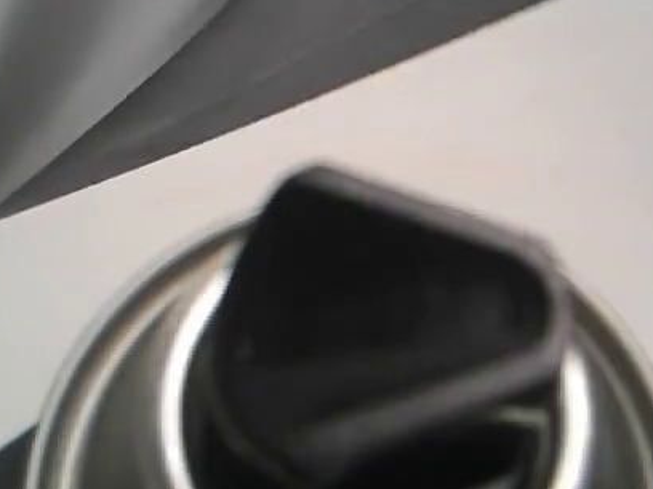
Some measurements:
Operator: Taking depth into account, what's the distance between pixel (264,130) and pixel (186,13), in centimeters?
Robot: 27.2
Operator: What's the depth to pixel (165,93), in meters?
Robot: 0.783
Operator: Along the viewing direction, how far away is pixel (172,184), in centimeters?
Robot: 50.6
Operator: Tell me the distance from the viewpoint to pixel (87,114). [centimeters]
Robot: 77.8
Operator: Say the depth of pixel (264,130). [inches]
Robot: 20.0
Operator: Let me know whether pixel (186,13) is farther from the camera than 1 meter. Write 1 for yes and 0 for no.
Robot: 0
